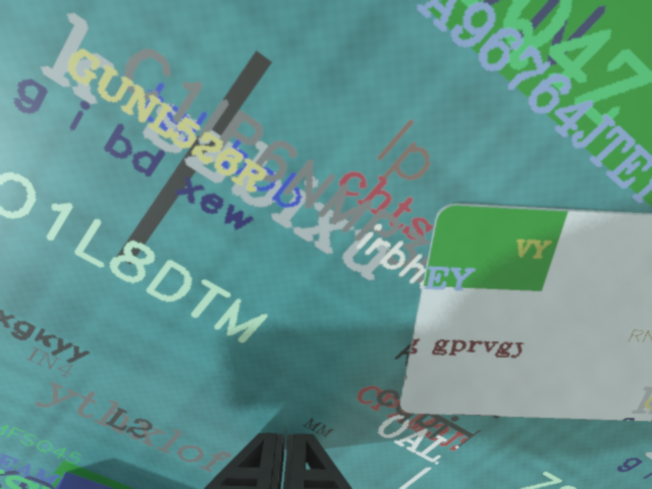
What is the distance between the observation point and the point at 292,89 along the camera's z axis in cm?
9.1

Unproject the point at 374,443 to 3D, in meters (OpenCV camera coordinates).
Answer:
(0.012, 0.048, 0.137)

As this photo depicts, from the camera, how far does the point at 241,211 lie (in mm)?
103

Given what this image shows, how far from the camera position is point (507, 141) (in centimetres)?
9.7

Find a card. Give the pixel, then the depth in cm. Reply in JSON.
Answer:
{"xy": [534, 315], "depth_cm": 11.6}

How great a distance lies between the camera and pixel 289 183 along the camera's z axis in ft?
0.328

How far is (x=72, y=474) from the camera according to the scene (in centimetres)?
14.0

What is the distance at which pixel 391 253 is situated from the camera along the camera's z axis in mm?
108

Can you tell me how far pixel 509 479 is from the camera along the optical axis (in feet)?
0.476

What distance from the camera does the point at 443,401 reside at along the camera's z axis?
0.129 m

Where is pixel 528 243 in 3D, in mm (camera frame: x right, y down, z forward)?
(38, 0, 107)
